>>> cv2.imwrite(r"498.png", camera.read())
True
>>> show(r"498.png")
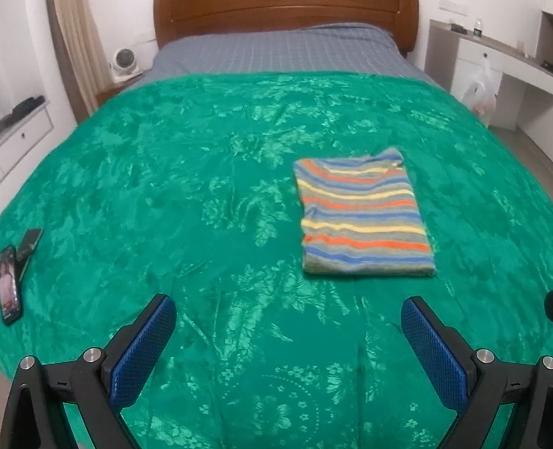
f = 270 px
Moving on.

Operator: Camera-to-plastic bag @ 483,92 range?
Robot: about 107.6 centimeters
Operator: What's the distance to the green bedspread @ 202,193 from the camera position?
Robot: about 45.4 centimeters
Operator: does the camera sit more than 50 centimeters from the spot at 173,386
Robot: no
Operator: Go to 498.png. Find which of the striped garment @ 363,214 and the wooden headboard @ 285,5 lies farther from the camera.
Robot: the wooden headboard
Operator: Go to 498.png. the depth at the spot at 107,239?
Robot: about 39.2 centimeters
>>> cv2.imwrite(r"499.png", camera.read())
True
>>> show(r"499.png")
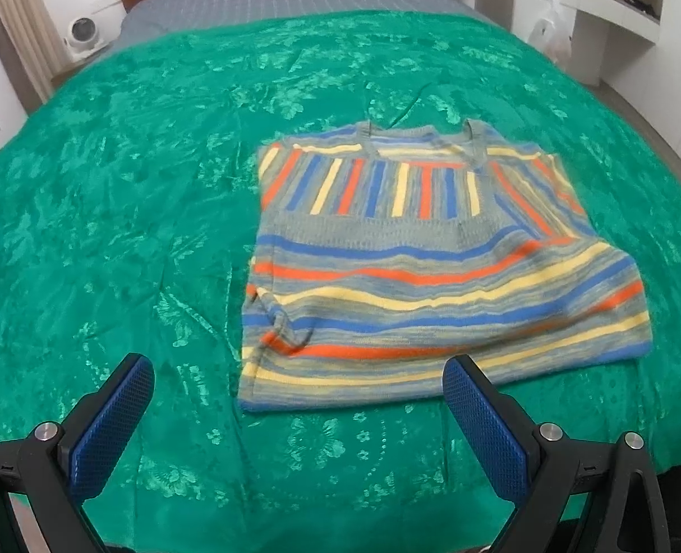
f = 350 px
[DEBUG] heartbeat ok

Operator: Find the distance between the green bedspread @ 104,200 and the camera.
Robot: about 35.8 centimeters
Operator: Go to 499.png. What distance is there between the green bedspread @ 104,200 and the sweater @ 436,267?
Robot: about 39.8 centimeters
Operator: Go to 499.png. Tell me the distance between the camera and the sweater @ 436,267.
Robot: about 27.8 centimeters
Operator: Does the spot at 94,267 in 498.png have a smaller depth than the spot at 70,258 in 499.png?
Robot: no
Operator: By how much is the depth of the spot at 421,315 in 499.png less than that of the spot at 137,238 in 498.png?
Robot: 14.4 centimeters
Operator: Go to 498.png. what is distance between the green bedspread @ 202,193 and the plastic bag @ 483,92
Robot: about 163.2 centimeters
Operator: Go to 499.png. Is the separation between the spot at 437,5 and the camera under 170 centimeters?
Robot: yes
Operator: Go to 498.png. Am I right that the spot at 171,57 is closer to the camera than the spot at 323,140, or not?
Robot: no
